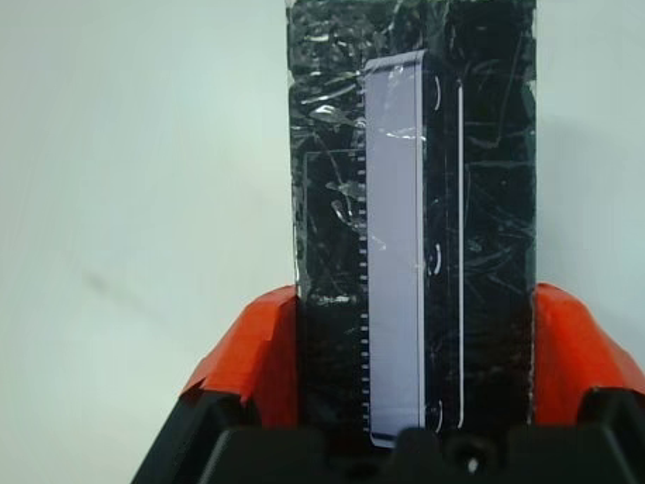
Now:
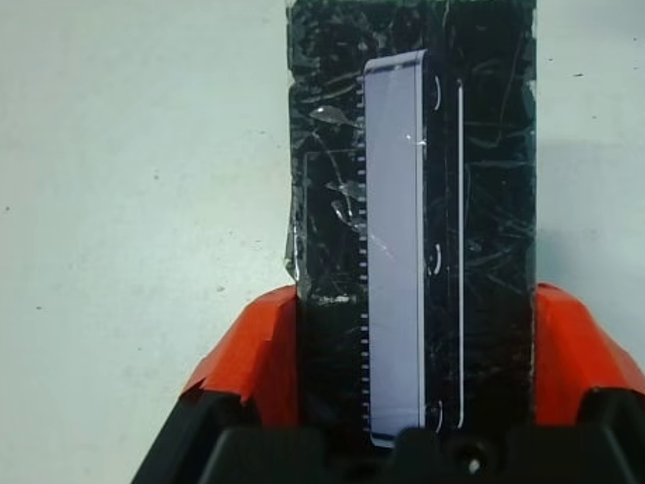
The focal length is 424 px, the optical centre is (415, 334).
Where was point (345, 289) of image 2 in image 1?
moved
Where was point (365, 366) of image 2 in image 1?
moved
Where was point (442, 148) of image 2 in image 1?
moved
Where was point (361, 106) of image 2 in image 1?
moved
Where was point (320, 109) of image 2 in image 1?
moved
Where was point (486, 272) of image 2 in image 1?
moved
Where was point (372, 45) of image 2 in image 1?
moved
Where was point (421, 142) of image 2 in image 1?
moved
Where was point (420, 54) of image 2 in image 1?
moved
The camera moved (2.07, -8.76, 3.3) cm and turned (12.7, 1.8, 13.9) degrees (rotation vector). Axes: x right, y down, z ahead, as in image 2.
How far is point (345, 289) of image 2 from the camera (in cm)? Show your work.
Same point in image 1: it moved, so can't triangulate
Depth ≈ 10.8 cm
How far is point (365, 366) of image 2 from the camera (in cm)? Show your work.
Same point in image 1: it moved, so can't triangulate
Depth ≈ 10.9 cm
